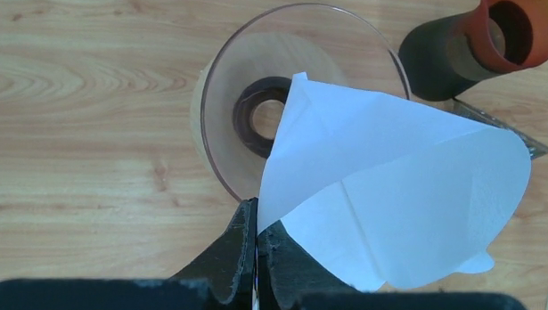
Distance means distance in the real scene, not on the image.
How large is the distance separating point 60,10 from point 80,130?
0.122 metres

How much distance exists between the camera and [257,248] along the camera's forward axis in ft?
0.316

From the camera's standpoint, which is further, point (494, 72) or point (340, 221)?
point (494, 72)

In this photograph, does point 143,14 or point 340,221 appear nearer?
point 340,221

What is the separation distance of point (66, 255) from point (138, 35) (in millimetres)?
235

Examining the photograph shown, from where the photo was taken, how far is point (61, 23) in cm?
37.9

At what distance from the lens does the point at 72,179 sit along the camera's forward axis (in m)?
0.378

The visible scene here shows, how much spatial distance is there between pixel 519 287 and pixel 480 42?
31.7 centimetres

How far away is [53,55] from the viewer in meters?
0.377

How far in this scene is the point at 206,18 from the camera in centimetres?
40.6

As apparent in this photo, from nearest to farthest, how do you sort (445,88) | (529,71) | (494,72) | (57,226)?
(494,72) → (57,226) → (445,88) → (529,71)

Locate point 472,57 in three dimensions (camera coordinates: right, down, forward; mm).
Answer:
(175, -86, 346)

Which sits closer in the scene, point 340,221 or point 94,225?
point 340,221

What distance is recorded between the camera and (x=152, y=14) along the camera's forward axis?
0.396 metres

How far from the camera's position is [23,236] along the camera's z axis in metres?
0.368

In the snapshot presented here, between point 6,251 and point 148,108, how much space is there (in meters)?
0.198

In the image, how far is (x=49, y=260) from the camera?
372mm

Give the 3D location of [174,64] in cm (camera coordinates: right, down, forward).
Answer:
(-10.4, -9.4, 39.9)

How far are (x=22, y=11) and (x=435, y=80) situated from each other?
0.424 meters

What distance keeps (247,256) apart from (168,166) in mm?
323

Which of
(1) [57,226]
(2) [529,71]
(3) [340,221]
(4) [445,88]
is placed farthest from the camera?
(2) [529,71]

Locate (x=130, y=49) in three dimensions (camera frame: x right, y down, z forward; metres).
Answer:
(-0.147, -0.108, 0.391)

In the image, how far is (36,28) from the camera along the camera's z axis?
374 millimetres
